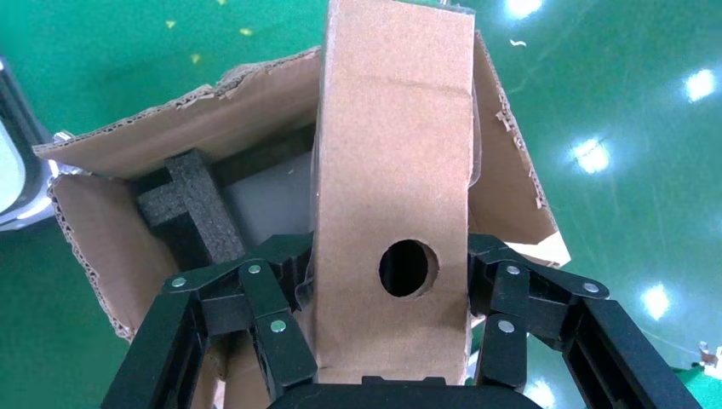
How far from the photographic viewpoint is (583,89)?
596mm

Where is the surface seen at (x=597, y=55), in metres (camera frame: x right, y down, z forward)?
(0.384, -0.251, 0.604)

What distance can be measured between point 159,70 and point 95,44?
7.7 cm

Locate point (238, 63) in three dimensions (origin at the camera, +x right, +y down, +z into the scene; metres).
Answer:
(-0.164, -0.191, 0.487)

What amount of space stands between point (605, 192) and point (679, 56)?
271 millimetres

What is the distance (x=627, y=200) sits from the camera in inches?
24.48

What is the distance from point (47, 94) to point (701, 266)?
1035 mm

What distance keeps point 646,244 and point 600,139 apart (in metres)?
0.20

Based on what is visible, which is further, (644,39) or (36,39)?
(644,39)

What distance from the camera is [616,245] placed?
61.8cm

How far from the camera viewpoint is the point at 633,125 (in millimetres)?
620

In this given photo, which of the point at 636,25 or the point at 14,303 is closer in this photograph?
the point at 14,303

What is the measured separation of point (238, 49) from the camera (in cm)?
48.8

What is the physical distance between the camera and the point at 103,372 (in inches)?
17.90

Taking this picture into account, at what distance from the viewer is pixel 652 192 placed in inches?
24.82

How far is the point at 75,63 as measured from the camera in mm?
451

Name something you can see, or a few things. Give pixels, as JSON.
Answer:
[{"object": "box", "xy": [396, 145]}, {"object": "carton", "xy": [247, 119]}]
